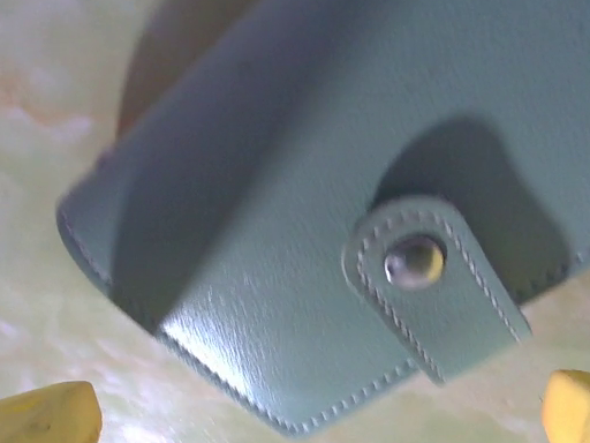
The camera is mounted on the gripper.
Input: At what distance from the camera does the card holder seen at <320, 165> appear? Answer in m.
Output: The camera is 0.079 metres from the card holder seen at <320, 165>.
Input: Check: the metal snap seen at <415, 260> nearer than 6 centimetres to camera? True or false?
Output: False
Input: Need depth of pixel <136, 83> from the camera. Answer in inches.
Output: 4.0 inches, roughly.
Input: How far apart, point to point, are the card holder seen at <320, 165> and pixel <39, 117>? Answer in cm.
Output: ~7.2 centimetres
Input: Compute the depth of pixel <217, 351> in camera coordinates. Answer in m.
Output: About 0.097 metres from the camera.
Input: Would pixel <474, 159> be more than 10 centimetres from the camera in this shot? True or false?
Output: False
